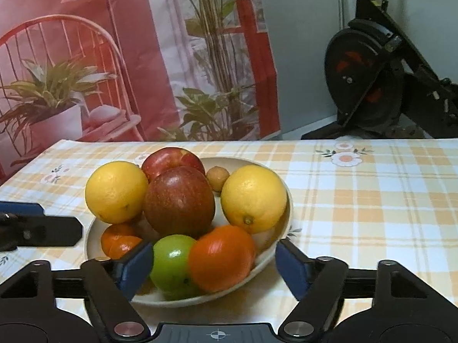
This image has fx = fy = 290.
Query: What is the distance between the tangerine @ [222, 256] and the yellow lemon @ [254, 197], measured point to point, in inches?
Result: Approximately 2.4 inches
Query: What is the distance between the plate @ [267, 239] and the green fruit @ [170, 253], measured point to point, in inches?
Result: Approximately 3.3 inches
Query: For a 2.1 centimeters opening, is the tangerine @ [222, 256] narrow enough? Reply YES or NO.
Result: NO
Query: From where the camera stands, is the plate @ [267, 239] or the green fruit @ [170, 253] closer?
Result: The green fruit
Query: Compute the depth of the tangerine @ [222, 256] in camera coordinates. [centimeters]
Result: Approximately 17.9 centimeters
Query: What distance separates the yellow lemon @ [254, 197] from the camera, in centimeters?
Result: Approximately 22.4 centimeters
